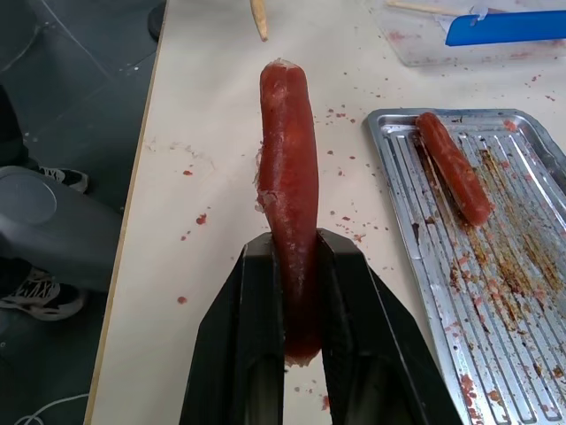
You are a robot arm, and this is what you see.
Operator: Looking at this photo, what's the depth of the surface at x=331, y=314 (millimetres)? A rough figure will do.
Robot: 71
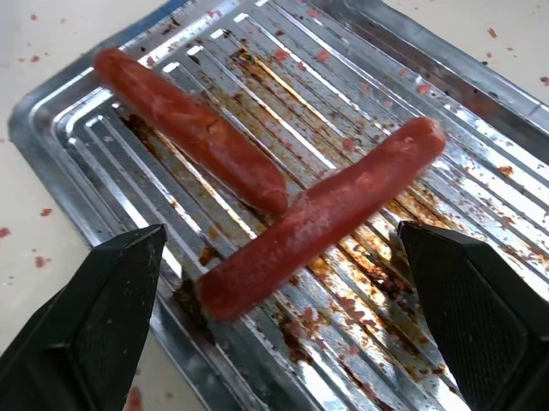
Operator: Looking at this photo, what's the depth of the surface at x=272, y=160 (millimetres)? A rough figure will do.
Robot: 126
